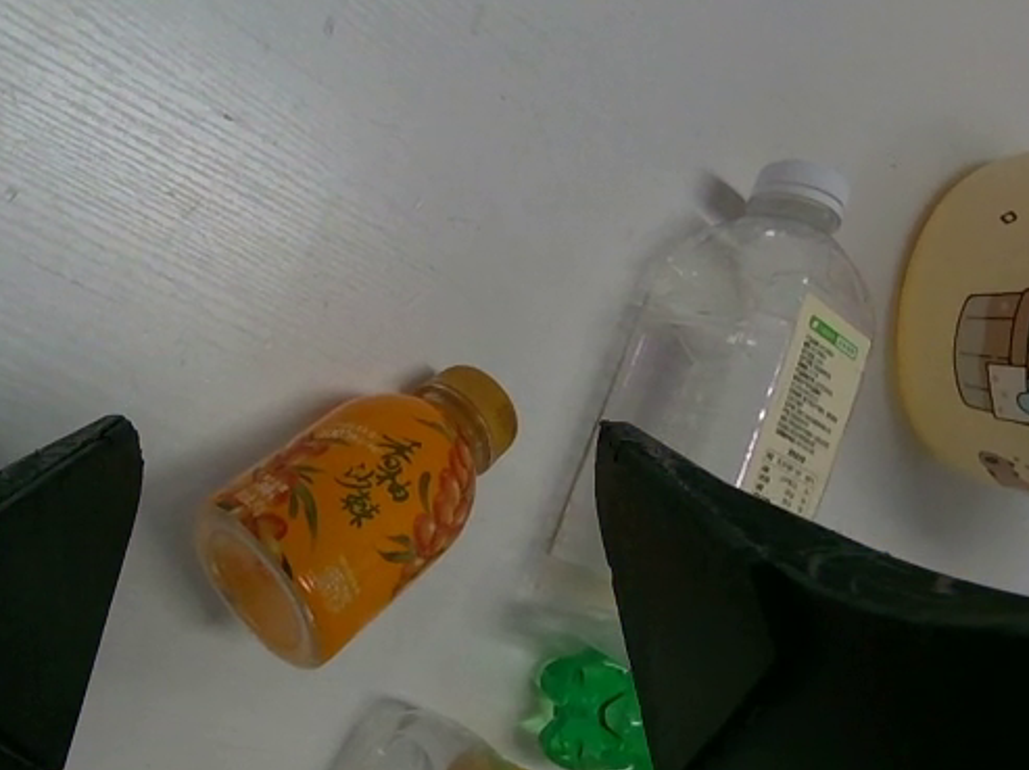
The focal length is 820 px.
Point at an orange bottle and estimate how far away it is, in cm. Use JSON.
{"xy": [309, 545], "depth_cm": 23.8}
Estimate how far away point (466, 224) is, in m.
0.332
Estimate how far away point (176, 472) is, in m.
0.286
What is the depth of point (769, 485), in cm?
31.8
